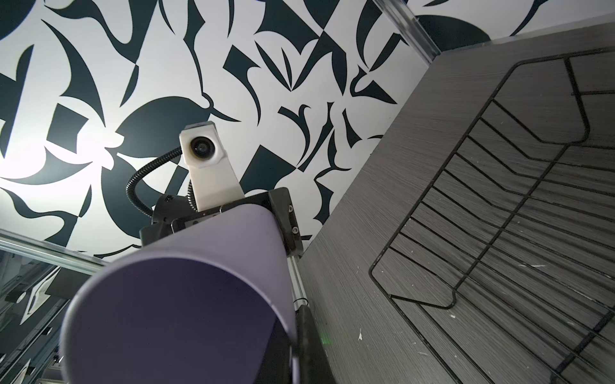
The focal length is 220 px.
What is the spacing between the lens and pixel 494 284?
0.965 feet

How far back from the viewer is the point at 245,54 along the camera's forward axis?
549mm

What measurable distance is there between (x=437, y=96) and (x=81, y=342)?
676mm

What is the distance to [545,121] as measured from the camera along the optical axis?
0.32m

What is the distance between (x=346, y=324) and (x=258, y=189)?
42.5 cm

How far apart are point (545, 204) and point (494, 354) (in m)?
0.19

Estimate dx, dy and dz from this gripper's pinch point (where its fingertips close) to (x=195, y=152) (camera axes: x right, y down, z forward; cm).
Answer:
(-8.8, -8.6, 10.2)

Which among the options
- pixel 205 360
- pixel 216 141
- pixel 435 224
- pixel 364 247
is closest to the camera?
pixel 205 360

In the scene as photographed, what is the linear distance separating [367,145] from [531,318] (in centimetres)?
54.5

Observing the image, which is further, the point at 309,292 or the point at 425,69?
the point at 425,69

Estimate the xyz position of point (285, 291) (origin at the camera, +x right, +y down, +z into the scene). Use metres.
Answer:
(-0.003, 0.035, 0.082)

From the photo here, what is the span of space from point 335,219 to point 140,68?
2.062 feet

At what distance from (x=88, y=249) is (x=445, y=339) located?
0.90 metres

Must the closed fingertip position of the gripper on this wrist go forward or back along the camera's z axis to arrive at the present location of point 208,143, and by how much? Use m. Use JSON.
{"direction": "forward", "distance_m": 0.102}

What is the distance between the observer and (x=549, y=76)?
344 millimetres

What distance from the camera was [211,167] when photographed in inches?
8.22

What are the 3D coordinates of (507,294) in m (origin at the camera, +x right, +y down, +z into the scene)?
(0.279, 0.123, 0.279)

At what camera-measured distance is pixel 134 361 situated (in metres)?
0.09

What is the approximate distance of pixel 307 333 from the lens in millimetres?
73

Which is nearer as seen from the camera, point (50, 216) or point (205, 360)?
point (205, 360)

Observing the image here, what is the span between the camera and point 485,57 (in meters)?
0.46

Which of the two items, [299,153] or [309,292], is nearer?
[309,292]

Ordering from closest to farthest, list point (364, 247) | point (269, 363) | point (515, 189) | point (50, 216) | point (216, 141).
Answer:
point (269, 363)
point (216, 141)
point (515, 189)
point (364, 247)
point (50, 216)

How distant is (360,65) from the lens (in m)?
0.62

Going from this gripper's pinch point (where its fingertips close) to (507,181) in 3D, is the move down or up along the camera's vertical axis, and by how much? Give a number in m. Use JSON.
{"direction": "up", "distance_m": 0.069}

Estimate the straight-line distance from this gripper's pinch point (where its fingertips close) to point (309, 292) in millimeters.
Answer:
572

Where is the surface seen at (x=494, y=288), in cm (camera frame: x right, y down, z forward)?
(27.5, 12.1, 29.2)
